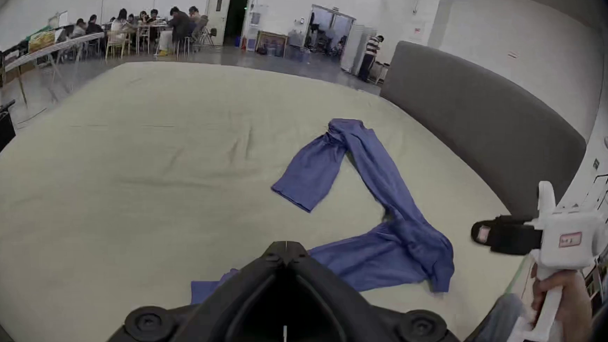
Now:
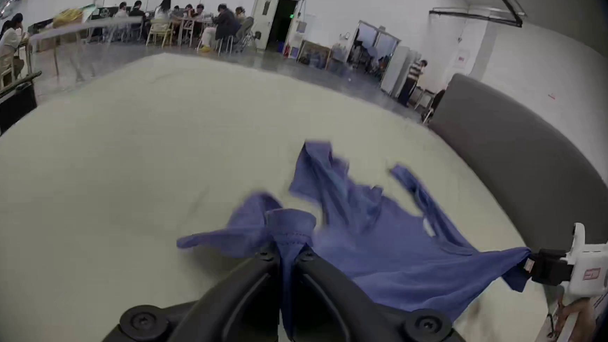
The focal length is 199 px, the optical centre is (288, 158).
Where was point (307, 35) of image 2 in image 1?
[262, 25]
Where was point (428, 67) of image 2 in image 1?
[384, 42]
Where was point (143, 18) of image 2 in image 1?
[100, 32]
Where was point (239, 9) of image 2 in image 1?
[192, 9]
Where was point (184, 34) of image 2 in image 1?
[141, 42]
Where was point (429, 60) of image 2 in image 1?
[385, 35]
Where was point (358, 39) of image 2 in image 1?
[313, 22]
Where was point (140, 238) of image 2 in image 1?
[136, 184]
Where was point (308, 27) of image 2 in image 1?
[262, 18]
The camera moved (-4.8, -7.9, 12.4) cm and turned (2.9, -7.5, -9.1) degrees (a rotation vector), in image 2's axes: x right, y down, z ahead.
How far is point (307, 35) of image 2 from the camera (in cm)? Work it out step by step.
Match in image 1: (262, 25)
Lens distortion: too large to triangulate
Estimated depth: about 589.3 cm
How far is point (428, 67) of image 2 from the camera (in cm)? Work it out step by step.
Match in image 1: (384, 42)
Lens distortion: too large to triangulate
Estimated depth: about 606.1 cm
